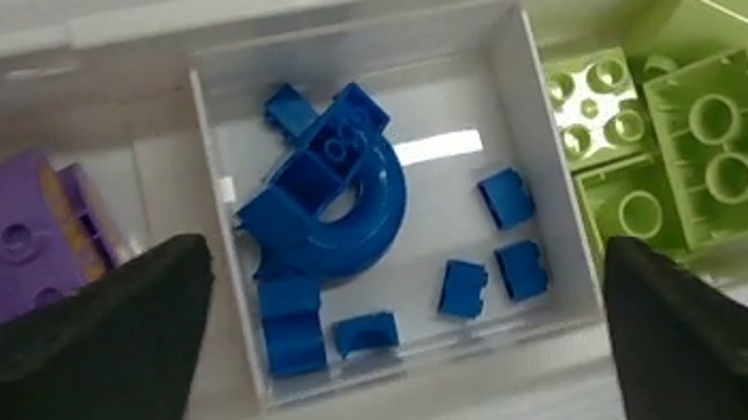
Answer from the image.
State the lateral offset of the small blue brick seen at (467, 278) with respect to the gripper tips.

right: 1 centimeter

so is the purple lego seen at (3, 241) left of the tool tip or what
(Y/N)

Y

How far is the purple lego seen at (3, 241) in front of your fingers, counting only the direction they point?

2 centimeters

